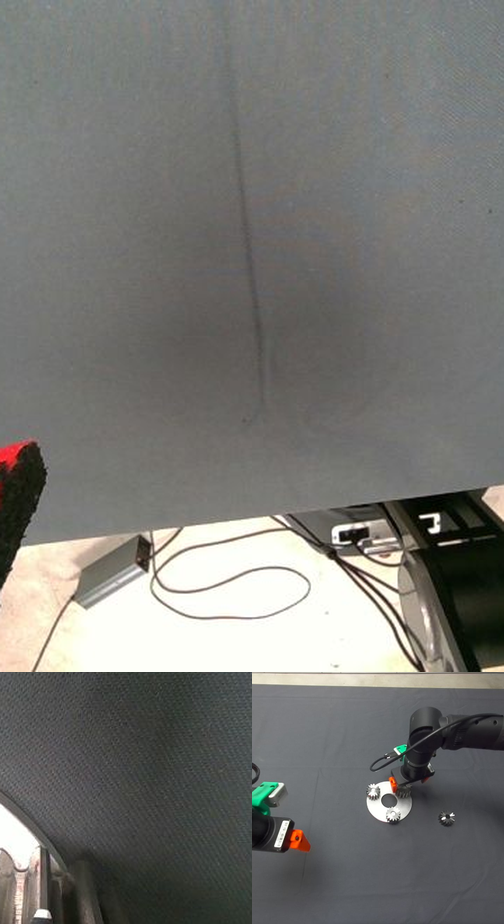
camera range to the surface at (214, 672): 4.1 in
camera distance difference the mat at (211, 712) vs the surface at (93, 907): 1.1 in
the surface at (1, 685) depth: 3.7 in
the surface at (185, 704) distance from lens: 4.1 in
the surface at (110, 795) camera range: 4.2 in
